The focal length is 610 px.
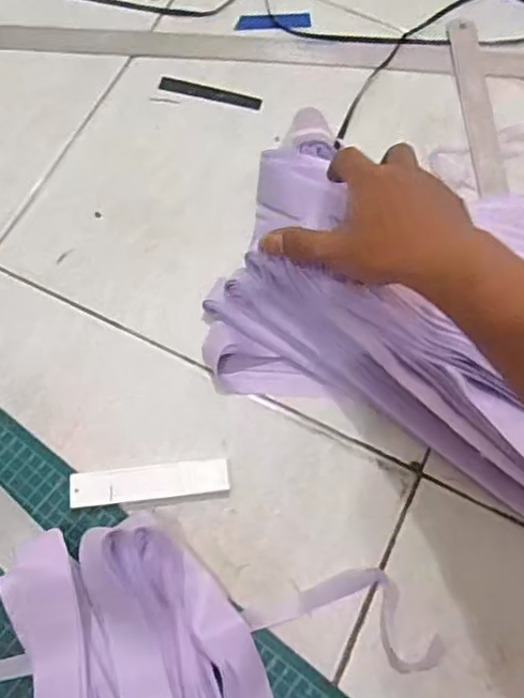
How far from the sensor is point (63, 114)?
0.584 m

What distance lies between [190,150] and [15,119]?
0.179 m

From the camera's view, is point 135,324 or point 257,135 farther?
point 257,135

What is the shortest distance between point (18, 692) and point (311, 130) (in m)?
0.490

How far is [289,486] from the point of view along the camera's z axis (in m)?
0.466

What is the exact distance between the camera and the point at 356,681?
0.424 m

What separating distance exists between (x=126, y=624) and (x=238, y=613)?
0.266ft

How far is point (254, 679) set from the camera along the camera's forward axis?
0.412 metres

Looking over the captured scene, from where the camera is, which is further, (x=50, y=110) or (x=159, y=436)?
(x=50, y=110)

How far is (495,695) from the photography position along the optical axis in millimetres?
426

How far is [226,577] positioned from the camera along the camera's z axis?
1.434 feet

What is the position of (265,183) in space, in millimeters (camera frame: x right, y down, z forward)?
(3, -142, 529)

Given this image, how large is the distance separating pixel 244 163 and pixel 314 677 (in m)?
0.419

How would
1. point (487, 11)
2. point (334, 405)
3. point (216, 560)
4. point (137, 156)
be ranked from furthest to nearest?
point (487, 11)
point (137, 156)
point (334, 405)
point (216, 560)

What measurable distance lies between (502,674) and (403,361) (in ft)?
0.753

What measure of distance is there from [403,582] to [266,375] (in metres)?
0.185

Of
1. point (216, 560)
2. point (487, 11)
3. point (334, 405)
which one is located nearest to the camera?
point (216, 560)

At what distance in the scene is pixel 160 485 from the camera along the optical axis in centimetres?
45.8

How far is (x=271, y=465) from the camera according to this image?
1.536ft

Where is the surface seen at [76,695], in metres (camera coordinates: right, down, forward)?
(-0.120, 0.225, 0.393)

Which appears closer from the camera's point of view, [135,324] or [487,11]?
[135,324]

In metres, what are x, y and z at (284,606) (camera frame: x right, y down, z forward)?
(0.016, 0.183, 0.436)

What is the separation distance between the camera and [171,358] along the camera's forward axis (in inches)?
19.69
